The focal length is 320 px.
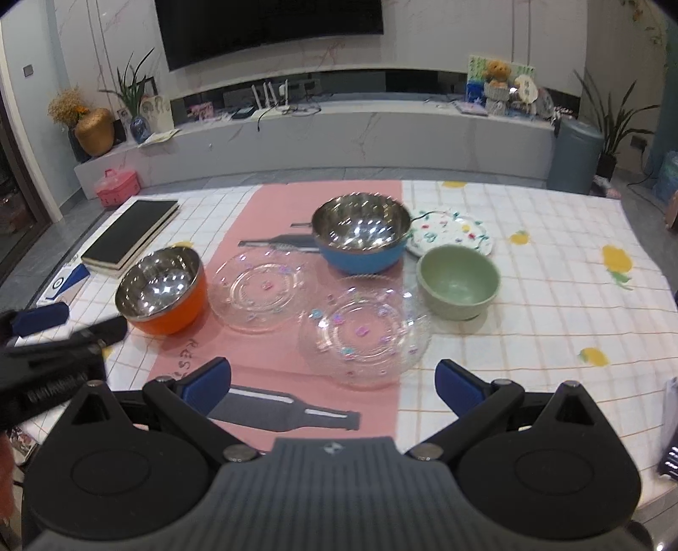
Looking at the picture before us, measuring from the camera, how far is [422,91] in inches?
57.23

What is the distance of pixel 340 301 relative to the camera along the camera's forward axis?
0.387m

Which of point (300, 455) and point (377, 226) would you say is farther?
point (377, 226)

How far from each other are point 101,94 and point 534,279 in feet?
8.383

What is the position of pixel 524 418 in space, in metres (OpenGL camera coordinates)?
(0.057, -0.039, -0.077)

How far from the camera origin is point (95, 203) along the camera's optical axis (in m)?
1.785

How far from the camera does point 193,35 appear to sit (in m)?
1.173

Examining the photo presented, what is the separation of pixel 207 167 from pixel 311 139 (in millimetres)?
633

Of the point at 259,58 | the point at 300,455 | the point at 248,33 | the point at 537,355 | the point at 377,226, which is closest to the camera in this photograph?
the point at 300,455

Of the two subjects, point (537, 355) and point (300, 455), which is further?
point (537, 355)

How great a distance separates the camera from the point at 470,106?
134.3 centimetres

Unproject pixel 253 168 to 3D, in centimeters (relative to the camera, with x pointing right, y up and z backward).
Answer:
(-44.4, 64.2, -160.8)

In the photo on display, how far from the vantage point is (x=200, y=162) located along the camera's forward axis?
1.605m

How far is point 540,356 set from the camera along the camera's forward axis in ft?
0.988

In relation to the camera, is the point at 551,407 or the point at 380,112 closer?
the point at 551,407

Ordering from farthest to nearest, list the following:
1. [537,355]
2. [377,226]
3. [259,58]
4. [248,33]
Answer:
[259,58] > [248,33] > [377,226] > [537,355]

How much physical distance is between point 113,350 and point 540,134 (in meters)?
1.801

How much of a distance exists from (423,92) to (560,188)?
88.6cm

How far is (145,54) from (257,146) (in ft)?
3.399

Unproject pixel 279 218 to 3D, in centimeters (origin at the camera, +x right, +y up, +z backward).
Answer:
(-9.6, 11.6, -53.4)

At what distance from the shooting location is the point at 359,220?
16.63 inches

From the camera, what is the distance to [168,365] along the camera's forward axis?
340mm

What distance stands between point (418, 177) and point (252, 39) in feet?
3.658
